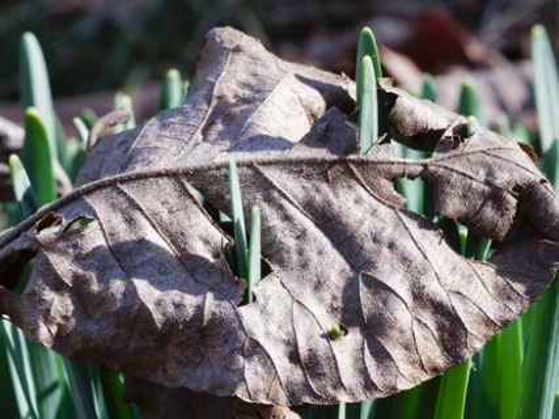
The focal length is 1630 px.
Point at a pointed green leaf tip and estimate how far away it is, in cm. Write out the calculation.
Location: (367, 51)
Edges: (358, 106), (368, 28)
Size in the image = sqrt((368 - 358)**2 + (106 - 28)**2) = 79 px
Real size ~ 1.5 cm
Distance = focal length * real size / size in the image = 1630 * 1.5 / 79 = 30.9 cm
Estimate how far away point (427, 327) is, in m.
0.281
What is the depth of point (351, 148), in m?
0.297
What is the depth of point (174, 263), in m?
0.289
